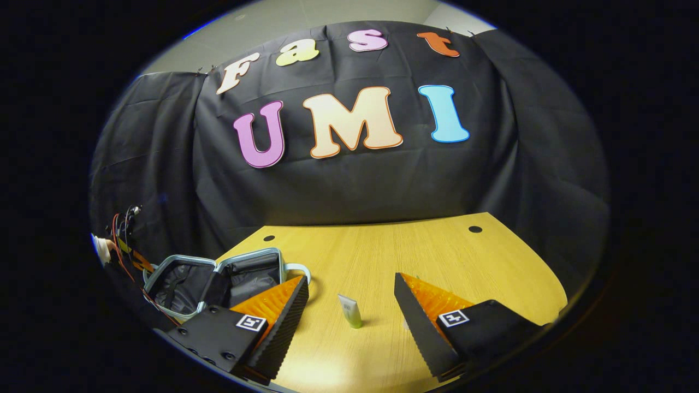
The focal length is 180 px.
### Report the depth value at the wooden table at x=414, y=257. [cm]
50.2 cm

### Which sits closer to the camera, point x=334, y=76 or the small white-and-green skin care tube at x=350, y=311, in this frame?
The small white-and-green skin care tube at x=350, y=311

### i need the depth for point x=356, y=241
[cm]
64.7 cm

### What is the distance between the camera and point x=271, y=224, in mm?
858 mm

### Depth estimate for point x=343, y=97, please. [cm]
61.9 cm

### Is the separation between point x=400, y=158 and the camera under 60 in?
Yes

